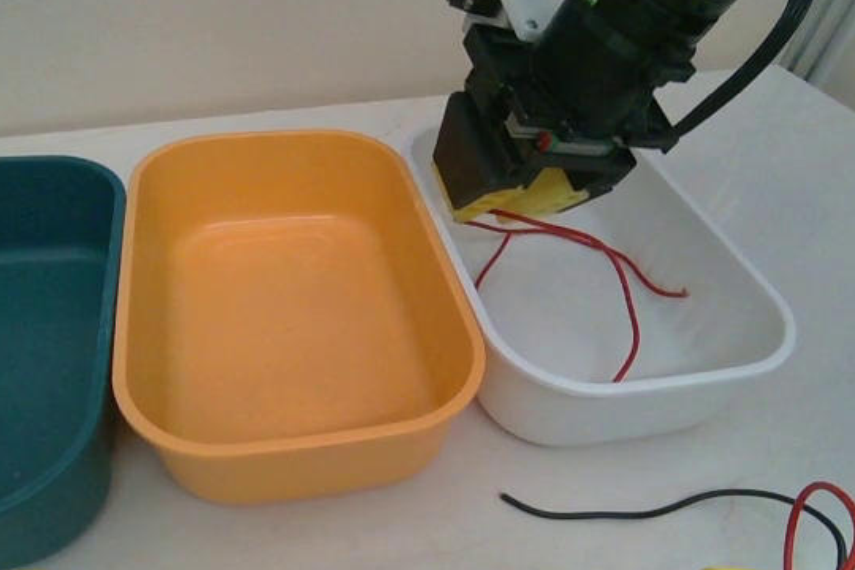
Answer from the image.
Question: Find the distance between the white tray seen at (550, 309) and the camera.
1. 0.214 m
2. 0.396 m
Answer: 2

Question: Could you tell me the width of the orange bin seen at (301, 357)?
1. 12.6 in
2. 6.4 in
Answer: 2

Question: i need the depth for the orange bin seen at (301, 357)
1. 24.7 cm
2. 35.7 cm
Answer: 2

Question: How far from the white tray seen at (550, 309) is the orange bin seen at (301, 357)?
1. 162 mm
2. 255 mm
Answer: 1

